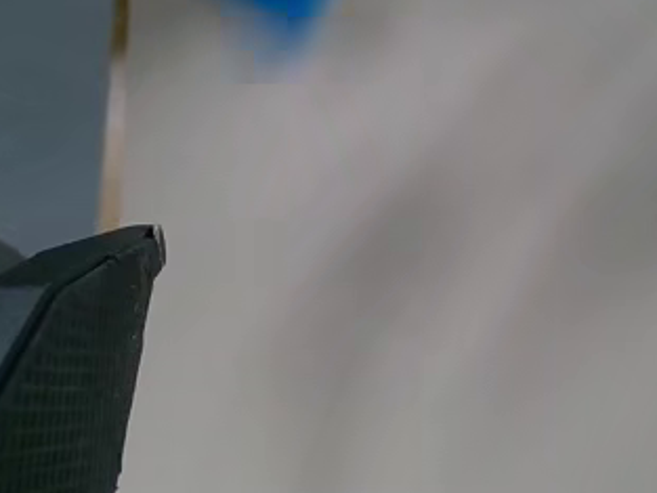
Pixel x=586, y=9 lies at roughly 10.4 inches from the camera.
For pixel x=351, y=36 versus pixel x=80, y=439, the deeper object is pixel x=351, y=36.
Pixel x=527, y=487 has a depth from the camera of 6.5 inches.
The camera sees pixel x=637, y=194 at a depth of 8.3 inches.
Along the camera's viewing axis, pixel x=332, y=129 is 9.4 inches out.
